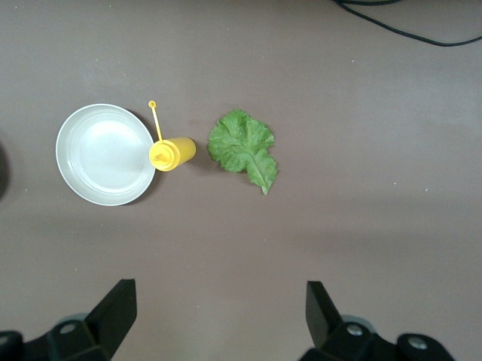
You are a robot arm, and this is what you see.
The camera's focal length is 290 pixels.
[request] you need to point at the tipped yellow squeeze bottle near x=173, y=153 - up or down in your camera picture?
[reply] up
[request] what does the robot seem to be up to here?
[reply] it looks set up to pick up or move the food-related items on the table, but nothing is being held yet.
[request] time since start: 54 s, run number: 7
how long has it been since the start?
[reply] 54 s
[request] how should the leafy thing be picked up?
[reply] gently, with a light pinch
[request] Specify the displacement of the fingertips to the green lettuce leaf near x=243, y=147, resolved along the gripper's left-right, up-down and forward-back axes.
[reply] right by 1.6 centimetres, up by 8.0 centimetres, forward by 40.9 centimetres
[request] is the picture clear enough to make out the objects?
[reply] yes, the objects are easy to make out, though the lighting is a bit dull.
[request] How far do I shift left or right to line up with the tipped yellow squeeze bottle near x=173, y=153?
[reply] left by 8.9 centimetres
